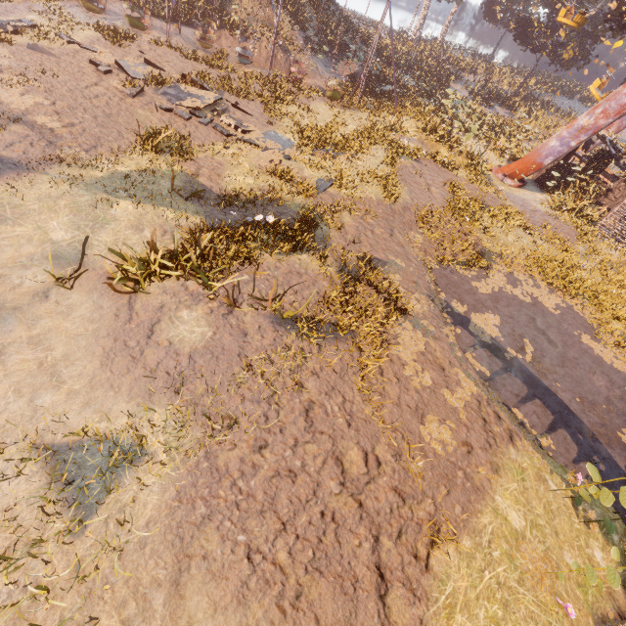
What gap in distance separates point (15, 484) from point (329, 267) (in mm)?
7595

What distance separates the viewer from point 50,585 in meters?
3.77

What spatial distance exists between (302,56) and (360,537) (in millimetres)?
30598

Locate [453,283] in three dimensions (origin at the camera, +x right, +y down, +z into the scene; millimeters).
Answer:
(5185, -1102, 11562)

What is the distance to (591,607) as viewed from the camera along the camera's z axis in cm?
568

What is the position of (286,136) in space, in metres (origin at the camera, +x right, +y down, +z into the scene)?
(-1.28, -8.37, 14.84)

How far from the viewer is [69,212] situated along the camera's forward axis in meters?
7.48

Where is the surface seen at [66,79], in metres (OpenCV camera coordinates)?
(-9.01, -8.51, 11.42)

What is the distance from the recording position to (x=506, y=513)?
603cm

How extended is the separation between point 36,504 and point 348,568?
4437 millimetres

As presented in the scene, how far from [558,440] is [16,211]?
47.1 ft

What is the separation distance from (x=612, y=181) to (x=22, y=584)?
98.4ft

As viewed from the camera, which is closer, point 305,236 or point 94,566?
point 94,566

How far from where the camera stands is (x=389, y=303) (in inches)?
331

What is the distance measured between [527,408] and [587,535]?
2.90 m

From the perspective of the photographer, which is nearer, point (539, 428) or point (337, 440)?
point (337, 440)

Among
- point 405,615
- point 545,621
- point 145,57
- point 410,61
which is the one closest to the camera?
point 405,615

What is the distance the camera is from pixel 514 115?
3397 centimetres

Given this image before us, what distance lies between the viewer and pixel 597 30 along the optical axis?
30.4m

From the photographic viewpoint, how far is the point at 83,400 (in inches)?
202

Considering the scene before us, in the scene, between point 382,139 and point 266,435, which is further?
point 382,139

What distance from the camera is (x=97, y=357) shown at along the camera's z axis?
5.59 metres

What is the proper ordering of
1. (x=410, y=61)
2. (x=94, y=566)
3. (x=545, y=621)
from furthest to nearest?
(x=410, y=61), (x=545, y=621), (x=94, y=566)
